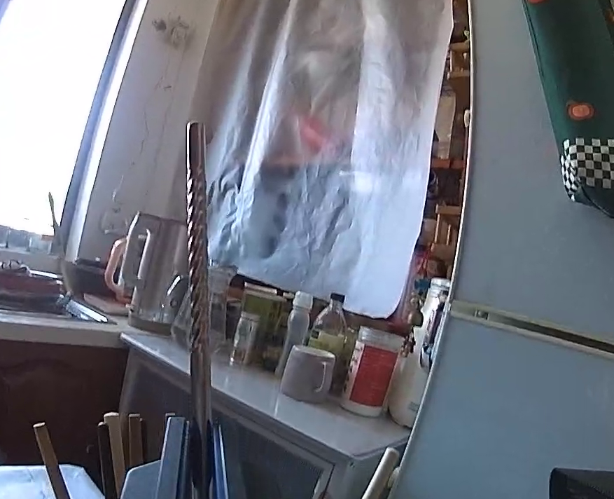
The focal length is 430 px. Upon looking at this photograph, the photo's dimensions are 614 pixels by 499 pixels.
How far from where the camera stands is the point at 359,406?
0.949 metres

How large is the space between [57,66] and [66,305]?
1.040m

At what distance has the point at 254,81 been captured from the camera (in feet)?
5.743

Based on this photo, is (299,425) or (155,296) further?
(155,296)

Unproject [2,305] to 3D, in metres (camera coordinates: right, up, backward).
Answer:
(-0.891, -0.145, -1.043)

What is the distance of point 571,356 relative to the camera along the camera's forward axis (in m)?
0.553

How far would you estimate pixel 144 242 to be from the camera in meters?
1.350

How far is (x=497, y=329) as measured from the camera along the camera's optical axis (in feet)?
2.058

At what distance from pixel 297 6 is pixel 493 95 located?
126.3 centimetres

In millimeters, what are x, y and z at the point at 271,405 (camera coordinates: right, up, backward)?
(-68, -325, -868)

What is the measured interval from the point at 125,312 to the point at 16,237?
614mm

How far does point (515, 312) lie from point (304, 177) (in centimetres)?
98.7

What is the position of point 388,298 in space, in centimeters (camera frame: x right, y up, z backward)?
(21.6, -12.1, -112.4)

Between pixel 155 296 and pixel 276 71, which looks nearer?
pixel 155 296

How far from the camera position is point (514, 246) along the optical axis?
0.639 m

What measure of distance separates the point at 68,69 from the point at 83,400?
4.495 ft

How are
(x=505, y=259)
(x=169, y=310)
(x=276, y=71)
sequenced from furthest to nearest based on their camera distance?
(x=276, y=71), (x=169, y=310), (x=505, y=259)

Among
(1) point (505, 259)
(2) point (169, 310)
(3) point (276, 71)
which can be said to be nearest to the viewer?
(1) point (505, 259)

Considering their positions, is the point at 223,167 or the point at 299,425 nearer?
the point at 299,425

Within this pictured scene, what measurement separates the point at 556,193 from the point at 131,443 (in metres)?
0.688

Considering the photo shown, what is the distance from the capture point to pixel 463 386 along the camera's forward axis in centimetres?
63.2

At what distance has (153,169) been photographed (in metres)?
1.810

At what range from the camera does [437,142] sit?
122.1cm
